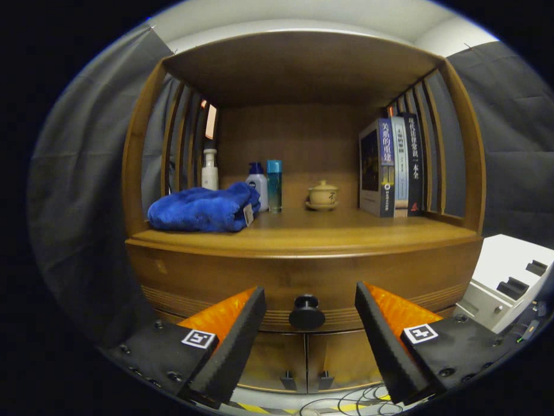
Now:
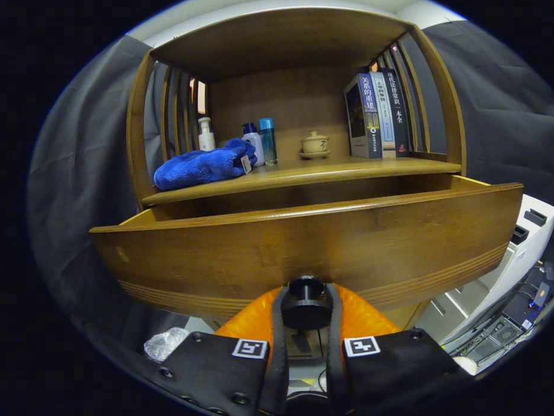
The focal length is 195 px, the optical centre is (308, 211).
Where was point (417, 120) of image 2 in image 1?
[434, 174]
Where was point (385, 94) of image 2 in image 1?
[404, 145]
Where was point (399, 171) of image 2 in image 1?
[415, 243]
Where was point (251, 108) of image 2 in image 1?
[260, 143]
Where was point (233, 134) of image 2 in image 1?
[239, 170]
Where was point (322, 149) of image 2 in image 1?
[330, 202]
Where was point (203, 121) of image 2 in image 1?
[208, 152]
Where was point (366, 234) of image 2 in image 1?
hidden
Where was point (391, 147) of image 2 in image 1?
[404, 206]
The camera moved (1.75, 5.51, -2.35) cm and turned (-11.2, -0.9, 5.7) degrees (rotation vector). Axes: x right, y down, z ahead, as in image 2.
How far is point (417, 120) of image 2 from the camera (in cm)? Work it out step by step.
In image 1: (434, 174)
Lens distortion: too large to triangulate
Depth ≈ 33.9 cm
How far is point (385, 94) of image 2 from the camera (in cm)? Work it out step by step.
In image 1: (404, 145)
Lens distortion: too large to triangulate
Depth ≈ 35.3 cm
